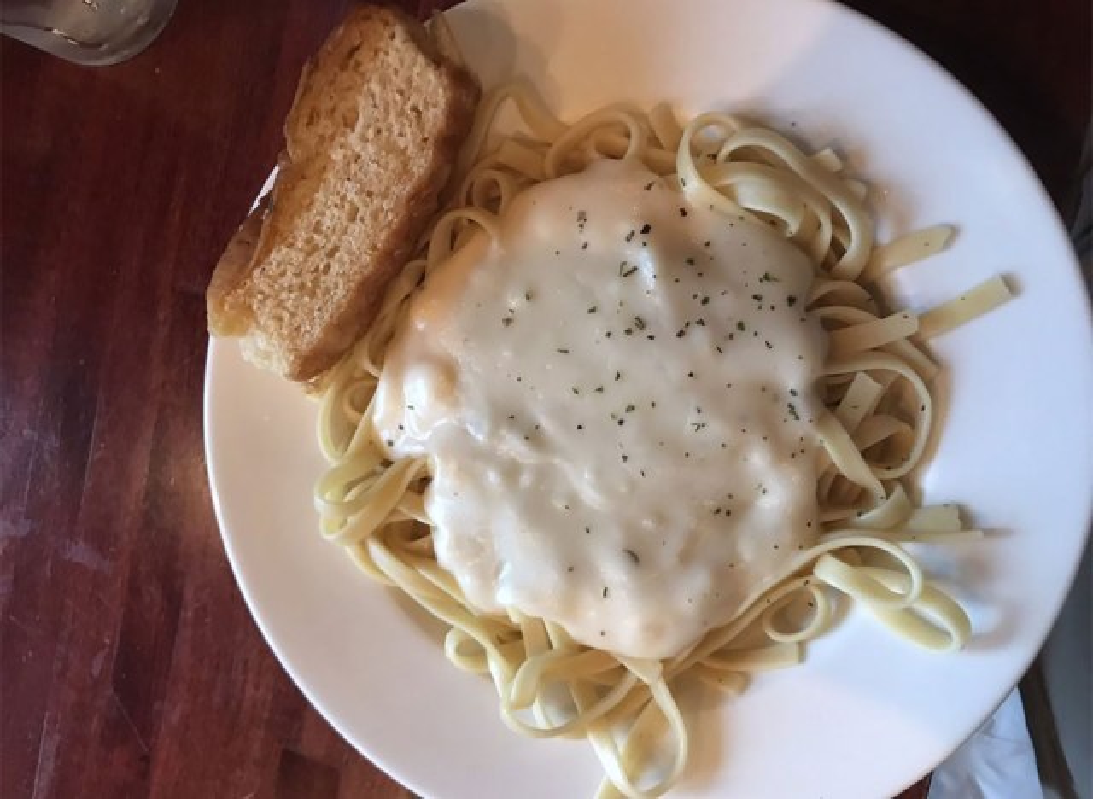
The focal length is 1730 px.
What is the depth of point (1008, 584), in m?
0.521
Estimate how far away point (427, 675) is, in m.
0.561
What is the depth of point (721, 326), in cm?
54.0
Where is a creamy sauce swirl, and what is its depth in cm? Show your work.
Location: (613, 410)
Opposite edges: (590, 168), (637, 656)
Apparent span = sqrt((637 - 590)**2 + (656 - 168)**2) = 490 px
Actual span ~ 15.5 cm
Depth = focal length * actual span / apparent span = 1730 * 15.5 / 490 = 54.7 cm
